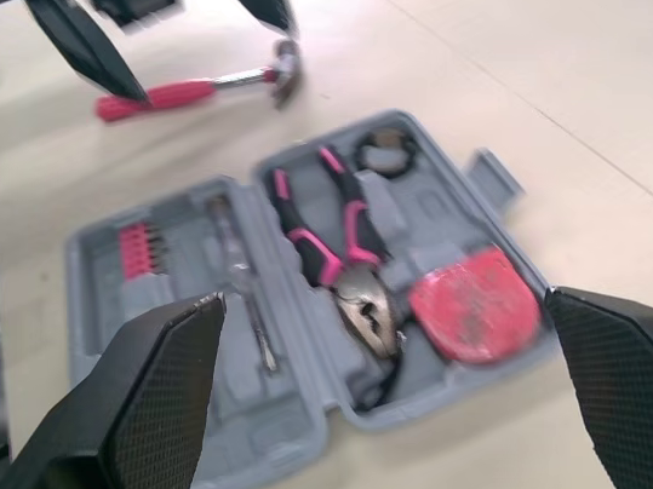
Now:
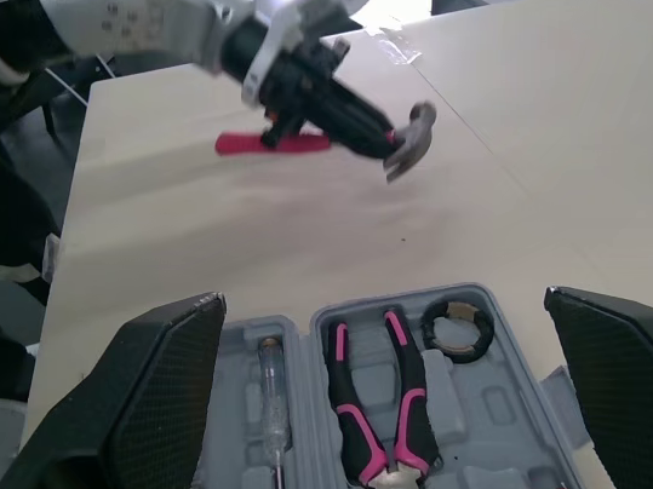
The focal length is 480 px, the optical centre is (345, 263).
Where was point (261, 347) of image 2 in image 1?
[209, 207]
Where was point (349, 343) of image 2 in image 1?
[290, 184]
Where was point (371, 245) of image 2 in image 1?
[295, 106]
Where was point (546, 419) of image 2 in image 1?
[475, 202]
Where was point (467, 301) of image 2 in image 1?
[391, 128]
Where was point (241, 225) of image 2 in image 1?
[165, 116]
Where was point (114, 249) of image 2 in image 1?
[42, 165]
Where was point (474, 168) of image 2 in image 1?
[381, 22]
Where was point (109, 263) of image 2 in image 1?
[40, 178]
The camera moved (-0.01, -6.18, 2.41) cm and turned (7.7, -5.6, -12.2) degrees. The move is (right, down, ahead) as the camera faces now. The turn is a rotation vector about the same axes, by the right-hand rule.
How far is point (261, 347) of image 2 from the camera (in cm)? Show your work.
Match in image 1: (209, 207)
Lens distortion: small
Without the rotation = (209, 207) rotated by (-7.7, 5.6, 12.2) degrees = (267, 250)
Shift in y = 250 - 347 = -97 px
Pixels from centre = 250 - 263 = -13 px
Depth = (focal length * move down - pixels from centre * move ahead) / shift = (480 * (-6.18) - (-13) * 2.41) / (-97) = (-2966.4 - (-31.33)) / (-97) = -2935.07 / (-97) = 30.3 cm
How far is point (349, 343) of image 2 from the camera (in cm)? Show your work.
Match in image 1: (290, 184)
Lens distortion: small
Without the rotation = (290, 184) rotated by (-7.7, 5.6, 12.2) degrees = (348, 244)
Shift in y = 244 - 343 = -99 px
Pixels from centre = 244 - 263 = -19 px
Depth = (focal length * move down - pixels from centre * move ahead) / shift = (480 * (-6.18) - (-19) * 2.41) / (-99) = (-2966.4 - (-45.79)) / (-99) = -2920.61 / (-99) = 29.5 cm
